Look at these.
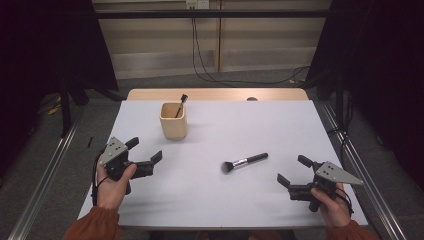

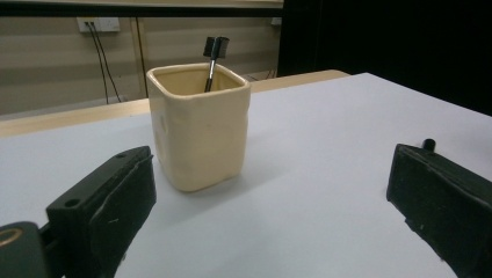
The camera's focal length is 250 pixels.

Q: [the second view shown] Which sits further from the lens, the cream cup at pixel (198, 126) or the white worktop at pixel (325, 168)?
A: It would be the white worktop.
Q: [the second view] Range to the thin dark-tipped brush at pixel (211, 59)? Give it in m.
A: That's 0.272 meters.
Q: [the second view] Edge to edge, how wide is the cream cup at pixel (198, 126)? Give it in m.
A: Around 0.095 meters, I'd say.
